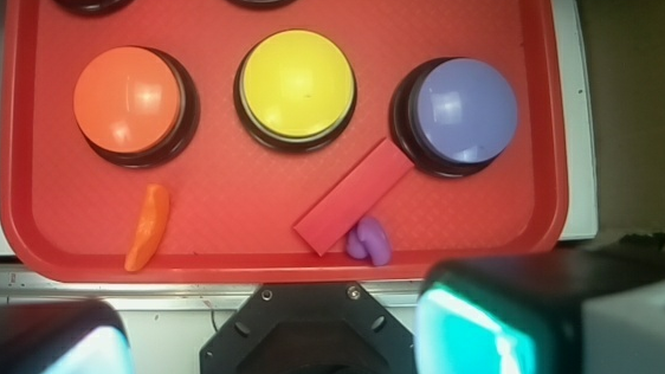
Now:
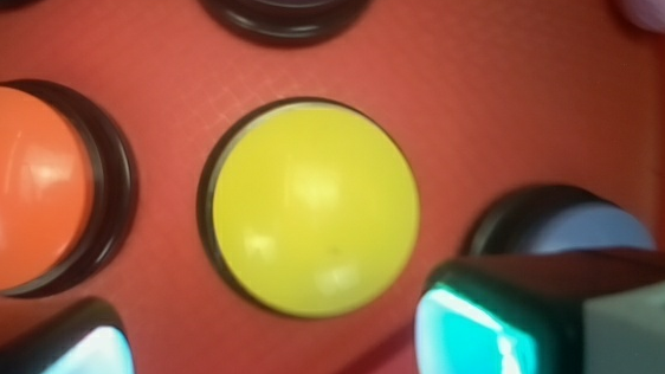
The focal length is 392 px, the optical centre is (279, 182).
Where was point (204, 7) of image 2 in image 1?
out of view
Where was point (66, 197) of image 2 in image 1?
[168, 95]
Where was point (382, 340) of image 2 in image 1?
[353, 166]
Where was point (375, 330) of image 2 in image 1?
[348, 161]
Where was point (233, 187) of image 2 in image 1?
[252, 77]
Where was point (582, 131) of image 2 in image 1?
[462, 28]
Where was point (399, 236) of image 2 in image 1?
[343, 89]
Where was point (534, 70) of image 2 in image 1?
out of view
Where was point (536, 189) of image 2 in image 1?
[430, 64]
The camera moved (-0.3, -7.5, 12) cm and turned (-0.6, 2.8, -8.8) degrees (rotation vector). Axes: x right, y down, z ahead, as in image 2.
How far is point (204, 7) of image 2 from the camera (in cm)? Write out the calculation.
In image 1: out of view, so can't triangulate
Estimated depth ≈ 16.7 cm
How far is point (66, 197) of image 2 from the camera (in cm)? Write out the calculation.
In image 1: (168, 95)
Lens distortion: small
With the camera's turn undone = (168, 95) rotated by (0.6, -2.8, 8.8) degrees = (162, 72)
Shift in y = 72 - 197 = -125 px
Pixels from centre = 72 - 182 = -110 px
Depth = (focal length · move down - pixels from centre · move ahead) / shift = (392 · (-7.5) - (-110) · 12) / (-125) = (-2940 - (-1320)) / (-125) = -1620 / (-125) = 13.0 cm
